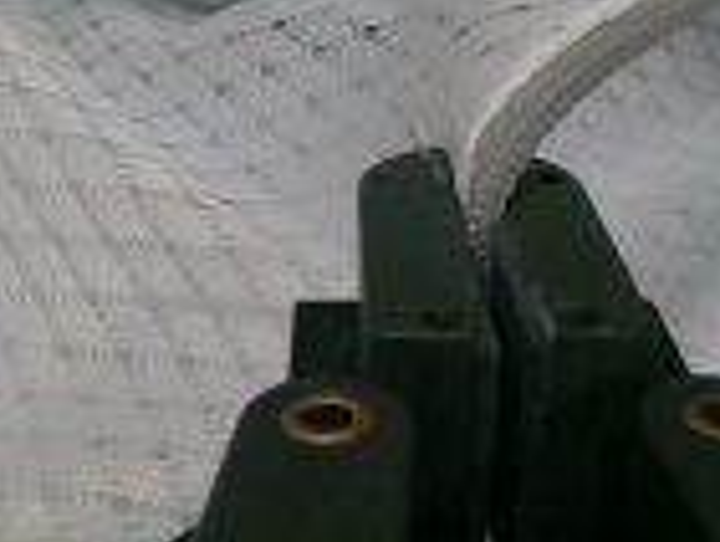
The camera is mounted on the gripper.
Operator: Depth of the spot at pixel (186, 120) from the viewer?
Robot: 16.6 cm.
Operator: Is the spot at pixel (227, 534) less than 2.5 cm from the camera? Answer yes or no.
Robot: No.
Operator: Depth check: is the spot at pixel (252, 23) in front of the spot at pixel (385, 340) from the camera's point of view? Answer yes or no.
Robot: No.
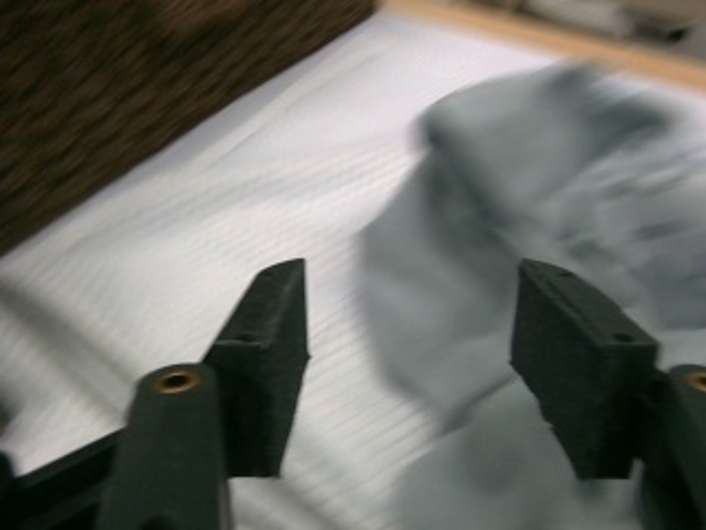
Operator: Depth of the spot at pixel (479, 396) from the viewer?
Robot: 18.1 cm.
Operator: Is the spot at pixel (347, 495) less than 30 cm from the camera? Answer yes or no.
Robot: Yes.
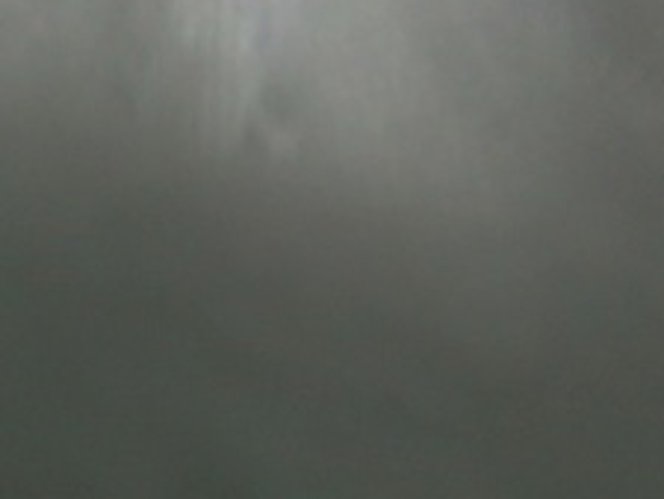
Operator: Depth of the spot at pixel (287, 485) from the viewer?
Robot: 10.7 cm.
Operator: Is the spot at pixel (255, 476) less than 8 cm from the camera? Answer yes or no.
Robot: No.
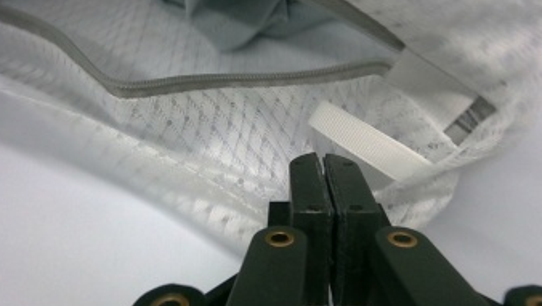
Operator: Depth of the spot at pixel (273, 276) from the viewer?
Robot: 5.8 cm.
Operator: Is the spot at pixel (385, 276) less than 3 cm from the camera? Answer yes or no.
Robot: No.
